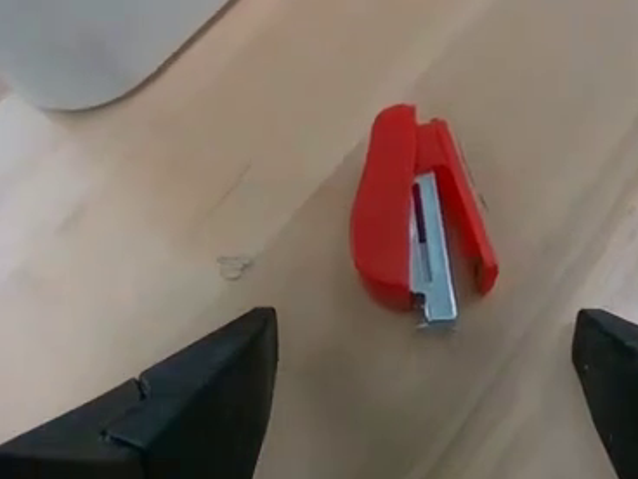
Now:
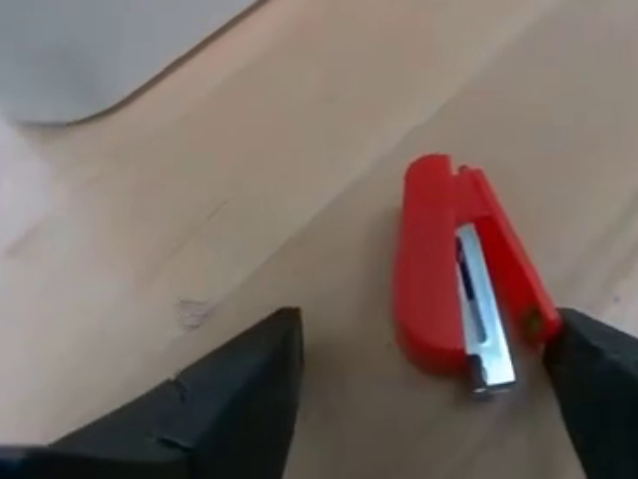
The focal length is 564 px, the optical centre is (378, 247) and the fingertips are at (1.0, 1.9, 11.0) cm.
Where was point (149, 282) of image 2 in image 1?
[189, 245]
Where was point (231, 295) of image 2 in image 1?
[270, 245]
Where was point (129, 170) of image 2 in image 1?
[154, 147]
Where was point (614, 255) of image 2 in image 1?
[625, 173]
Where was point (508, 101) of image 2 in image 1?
[503, 50]
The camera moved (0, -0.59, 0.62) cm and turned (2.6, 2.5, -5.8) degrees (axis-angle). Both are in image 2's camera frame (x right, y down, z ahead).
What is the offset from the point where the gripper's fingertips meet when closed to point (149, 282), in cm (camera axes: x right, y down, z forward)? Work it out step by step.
In image 1: (189, 245)
Lens distortion: small
With the camera's turn undone = (189, 245) rotated by (-2.6, -2.5, 5.8) degrees = (161, 250)
Disparity in y = 250 - 282 = -32 px
Pixels from centre = 250 - 247 = 3 px
Depth = (focal length * move down - pixels from centre * move ahead) / disparity = (564 * (-0.59) - 3 * 0.62) / (-32) = (-332.76 - 1.86) / (-32) = -334.62 / (-32) = 10.5 cm
Right of the camera = (x - centre x) * depth / focal length = (149 - 378) * 10.5 / 564 = -4.3 cm
Down from the camera = (y - centre y) * depth / focal length = (282 - 247) * 10.5 / 564 = 0.7 cm
From the fingertips = (right, down, depth) - fingertips = (-4.3, 0.7, 10.5) - (1.0, 1.9, 11.0) = (-5.3, -1.2, -0.5) cm
Is that point where the fingertips would close? no
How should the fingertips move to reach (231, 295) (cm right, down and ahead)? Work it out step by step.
In image 1: (270, 245)
Lens distortion: small
With the camera's turn undone = (270, 245) rotated by (-2.6, -2.5, 5.8) degrees = (244, 258)
Disparity in y = 258 - 295 = -37 px
Pixels from centre = 258 - 247 = 11 px
Depth = (focal length * move down - pixels from centre * move ahead) / disparity = (564 * (-0.59) - 11 * 0.62) / (-37) = (-332.76 - 6.82) / (-37) = -339.58 / (-37) = 9.2 cm
Right of the camera = (x - centre x) * depth / focal length = (231 - 378) * 9.2 / 564 = -2.4 cm
Down from the camera = (y - centre y) * depth / focal length = (295 - 247) * 9.2 / 564 = 0.8 cm
From the fingertips = (right, down, depth) - fingertips = (-2.4, 0.8, 9.2) - (1.0, 1.9, 11.0) = (-3.4, -1.1, -1.8) cm
Is that point where the fingertips would close? maybe
